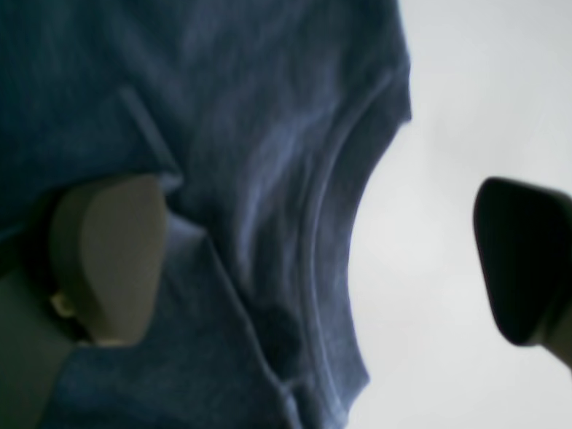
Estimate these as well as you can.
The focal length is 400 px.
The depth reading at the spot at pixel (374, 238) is eight inches.
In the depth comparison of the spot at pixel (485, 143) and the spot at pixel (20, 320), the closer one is the spot at pixel (20, 320).
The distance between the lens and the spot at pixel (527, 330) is three inches.
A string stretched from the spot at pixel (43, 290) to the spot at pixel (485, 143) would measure eight inches.
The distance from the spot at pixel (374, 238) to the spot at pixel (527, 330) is five inches.
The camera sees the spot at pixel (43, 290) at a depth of three inches.
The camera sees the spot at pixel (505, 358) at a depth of nine inches.
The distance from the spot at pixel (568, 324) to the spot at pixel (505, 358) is seven inches.
